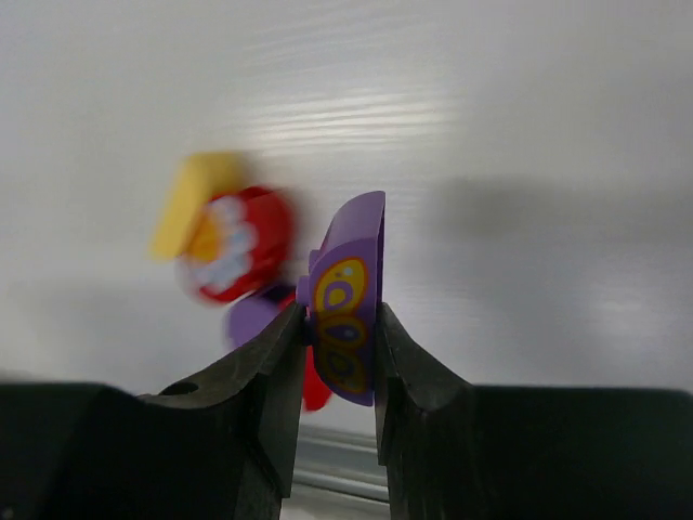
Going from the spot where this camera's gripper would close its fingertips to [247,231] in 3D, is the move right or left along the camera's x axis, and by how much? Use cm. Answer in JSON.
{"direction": "left", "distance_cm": 4.7}

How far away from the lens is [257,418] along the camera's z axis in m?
0.07

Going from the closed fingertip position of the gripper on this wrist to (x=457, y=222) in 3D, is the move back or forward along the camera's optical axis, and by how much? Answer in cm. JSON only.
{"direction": "forward", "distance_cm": 5.0}

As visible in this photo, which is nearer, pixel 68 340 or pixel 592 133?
pixel 592 133

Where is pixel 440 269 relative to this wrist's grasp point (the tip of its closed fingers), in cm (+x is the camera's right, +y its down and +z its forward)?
(4.7, -1.3, 5.9)

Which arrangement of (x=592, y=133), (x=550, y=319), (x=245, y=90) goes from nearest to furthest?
(x=592, y=133) < (x=550, y=319) < (x=245, y=90)

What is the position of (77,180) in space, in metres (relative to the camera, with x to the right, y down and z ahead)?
(-0.186, -0.051, 0.280)

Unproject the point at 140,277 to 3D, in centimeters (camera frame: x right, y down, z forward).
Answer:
(-14.5, 1.4, 28.4)

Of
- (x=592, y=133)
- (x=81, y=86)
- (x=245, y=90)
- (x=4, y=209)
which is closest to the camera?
(x=592, y=133)

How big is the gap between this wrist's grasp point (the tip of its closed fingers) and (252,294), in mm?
86

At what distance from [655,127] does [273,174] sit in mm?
173

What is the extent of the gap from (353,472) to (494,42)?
0.850 ft

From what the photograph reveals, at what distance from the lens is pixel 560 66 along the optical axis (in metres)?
0.17

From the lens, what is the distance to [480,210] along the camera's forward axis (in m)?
0.19

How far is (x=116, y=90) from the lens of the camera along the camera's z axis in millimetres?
249

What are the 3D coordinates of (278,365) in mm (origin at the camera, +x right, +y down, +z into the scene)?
(-16, 23, 90)

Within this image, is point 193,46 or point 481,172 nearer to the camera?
point 481,172

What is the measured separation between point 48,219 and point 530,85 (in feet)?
1.06

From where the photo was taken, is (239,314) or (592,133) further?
(239,314)

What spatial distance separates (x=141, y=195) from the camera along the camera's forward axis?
0.866 feet

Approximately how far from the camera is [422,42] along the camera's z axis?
18.3 cm

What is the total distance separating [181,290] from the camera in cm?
27.4

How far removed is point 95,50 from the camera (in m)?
0.25

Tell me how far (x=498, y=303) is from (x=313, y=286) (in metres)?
0.12

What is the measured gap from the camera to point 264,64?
0.21 meters

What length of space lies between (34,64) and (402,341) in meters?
0.30

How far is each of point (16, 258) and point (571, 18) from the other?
396 millimetres
